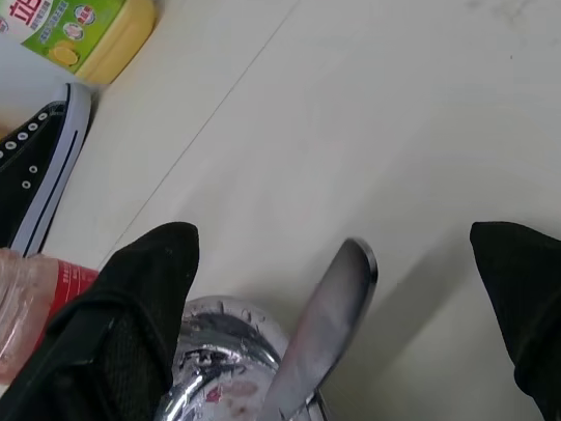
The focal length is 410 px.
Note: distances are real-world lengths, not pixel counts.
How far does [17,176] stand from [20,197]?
0.083ft

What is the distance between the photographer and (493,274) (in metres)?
0.087

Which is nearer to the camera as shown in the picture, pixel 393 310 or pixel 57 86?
pixel 393 310

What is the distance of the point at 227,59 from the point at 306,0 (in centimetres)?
7.6

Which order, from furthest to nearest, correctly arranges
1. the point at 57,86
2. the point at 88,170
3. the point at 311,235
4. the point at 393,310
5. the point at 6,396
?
the point at 57,86 > the point at 88,170 > the point at 311,235 > the point at 393,310 > the point at 6,396

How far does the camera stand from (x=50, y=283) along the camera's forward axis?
0.175m

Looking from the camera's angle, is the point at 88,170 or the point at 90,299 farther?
the point at 88,170

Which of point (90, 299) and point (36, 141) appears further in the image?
point (36, 141)

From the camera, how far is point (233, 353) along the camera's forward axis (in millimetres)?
150

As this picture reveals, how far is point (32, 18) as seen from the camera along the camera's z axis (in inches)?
17.53

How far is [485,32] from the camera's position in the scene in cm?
13.8

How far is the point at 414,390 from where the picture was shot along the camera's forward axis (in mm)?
102

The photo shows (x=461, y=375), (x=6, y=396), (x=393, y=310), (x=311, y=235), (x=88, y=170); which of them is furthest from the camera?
(x=88, y=170)

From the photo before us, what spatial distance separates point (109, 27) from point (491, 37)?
44.8cm

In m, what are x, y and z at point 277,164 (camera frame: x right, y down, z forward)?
(-0.001, -0.022, 0.196)

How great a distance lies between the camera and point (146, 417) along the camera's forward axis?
0.235 feet

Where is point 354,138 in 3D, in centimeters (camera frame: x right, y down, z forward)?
(3.0, -2.9, 16.5)

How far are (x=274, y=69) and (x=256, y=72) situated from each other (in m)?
0.019

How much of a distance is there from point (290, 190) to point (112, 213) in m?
0.216

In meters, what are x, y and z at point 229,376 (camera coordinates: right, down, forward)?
(-0.019, 0.062, 0.155)

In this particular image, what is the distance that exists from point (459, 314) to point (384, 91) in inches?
3.78

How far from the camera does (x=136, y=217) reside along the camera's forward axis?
30.1 cm

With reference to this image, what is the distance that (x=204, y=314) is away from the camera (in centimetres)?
15.0
